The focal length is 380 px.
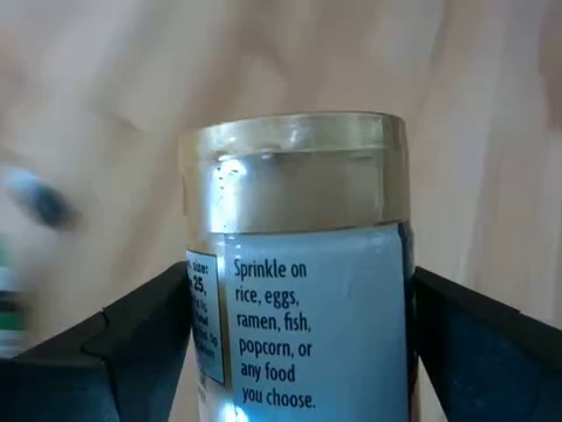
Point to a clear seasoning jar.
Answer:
(297, 258)

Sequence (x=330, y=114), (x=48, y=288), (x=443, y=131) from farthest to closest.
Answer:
1. (x=443, y=131)
2. (x=48, y=288)
3. (x=330, y=114)

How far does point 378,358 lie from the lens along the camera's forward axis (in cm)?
8.0

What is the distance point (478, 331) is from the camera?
0.07 m

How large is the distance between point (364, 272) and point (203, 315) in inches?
1.49

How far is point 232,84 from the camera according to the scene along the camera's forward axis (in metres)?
0.27

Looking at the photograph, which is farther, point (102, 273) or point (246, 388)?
point (102, 273)

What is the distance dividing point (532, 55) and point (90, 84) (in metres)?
0.31

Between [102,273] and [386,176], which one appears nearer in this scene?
[386,176]

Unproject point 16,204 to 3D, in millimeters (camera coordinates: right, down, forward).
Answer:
(-174, -4, 240)

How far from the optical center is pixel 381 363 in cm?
8.0

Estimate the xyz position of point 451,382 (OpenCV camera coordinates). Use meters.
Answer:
(0.037, 0.037, 0.084)

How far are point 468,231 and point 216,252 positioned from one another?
17.9 cm

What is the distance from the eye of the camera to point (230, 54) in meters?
0.28

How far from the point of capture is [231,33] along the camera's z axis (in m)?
0.28

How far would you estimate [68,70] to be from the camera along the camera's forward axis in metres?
0.28

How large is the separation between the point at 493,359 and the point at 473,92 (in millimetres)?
224

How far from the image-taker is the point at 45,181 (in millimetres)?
245
